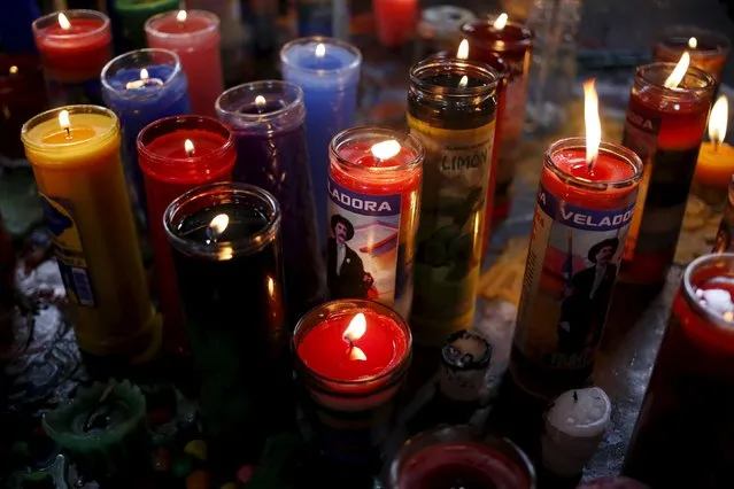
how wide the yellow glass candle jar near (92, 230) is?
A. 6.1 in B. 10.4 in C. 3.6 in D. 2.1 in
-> D
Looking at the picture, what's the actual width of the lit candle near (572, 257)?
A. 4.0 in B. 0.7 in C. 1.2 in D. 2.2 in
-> D
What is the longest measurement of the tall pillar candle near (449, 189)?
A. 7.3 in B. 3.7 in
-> A
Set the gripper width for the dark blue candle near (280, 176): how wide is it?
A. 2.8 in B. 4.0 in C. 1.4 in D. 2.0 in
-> D
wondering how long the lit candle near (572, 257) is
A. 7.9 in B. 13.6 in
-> A
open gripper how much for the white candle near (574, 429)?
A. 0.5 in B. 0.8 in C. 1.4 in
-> C
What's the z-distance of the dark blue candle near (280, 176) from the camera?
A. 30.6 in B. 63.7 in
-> A
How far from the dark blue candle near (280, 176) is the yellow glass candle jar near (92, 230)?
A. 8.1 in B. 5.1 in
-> B
